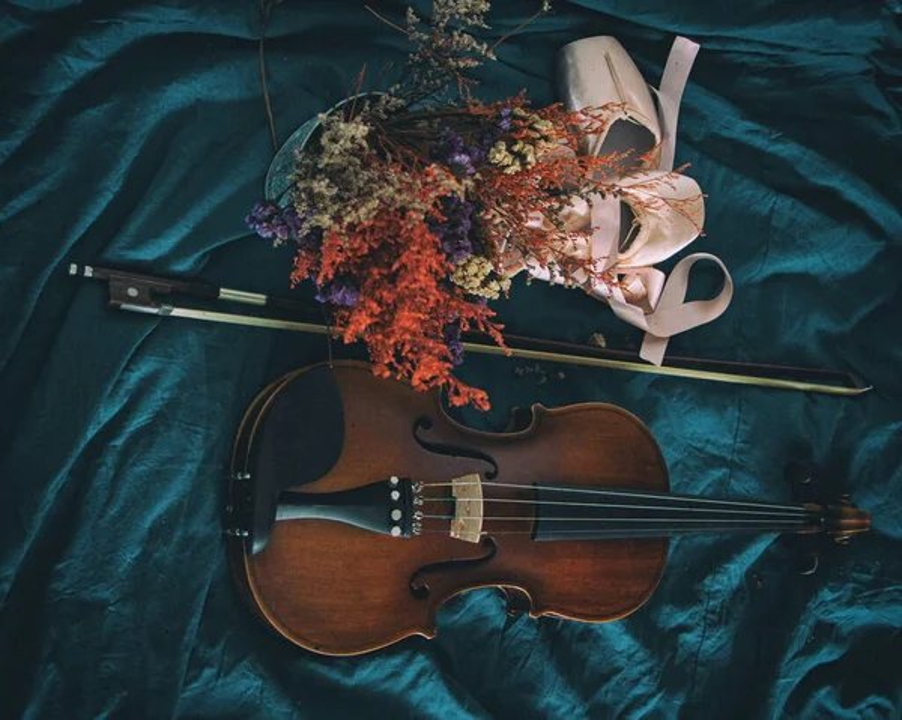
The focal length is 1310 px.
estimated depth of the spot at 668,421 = 117.8 centimeters
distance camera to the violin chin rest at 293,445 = 97.4 centimeters
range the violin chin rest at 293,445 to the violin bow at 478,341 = 19.8 centimeters
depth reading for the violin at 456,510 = 99.9 centimeters
